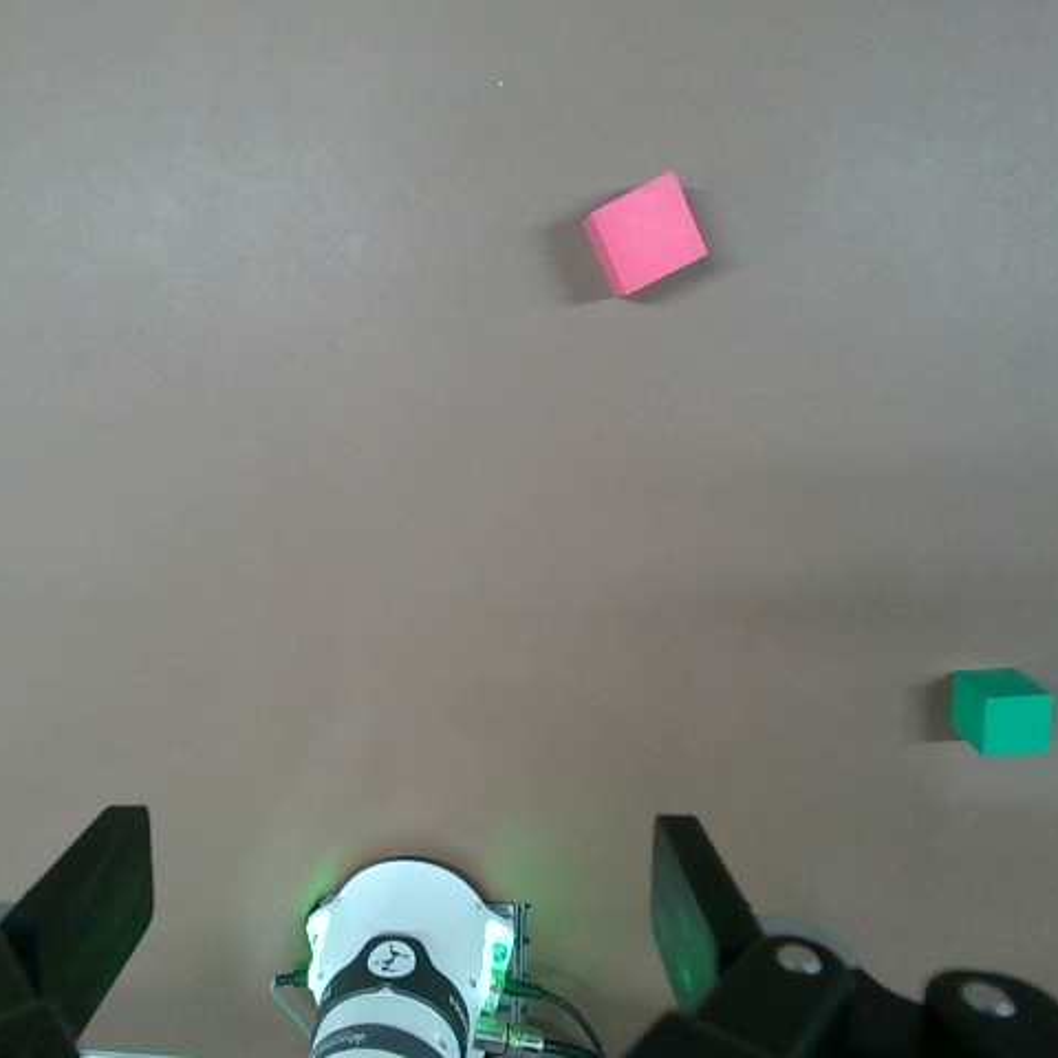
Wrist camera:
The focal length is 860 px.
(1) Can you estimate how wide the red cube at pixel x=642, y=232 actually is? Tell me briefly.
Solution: About 2.7 inches across.
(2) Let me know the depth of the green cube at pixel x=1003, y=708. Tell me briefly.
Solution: Approximately 25.3 inches.
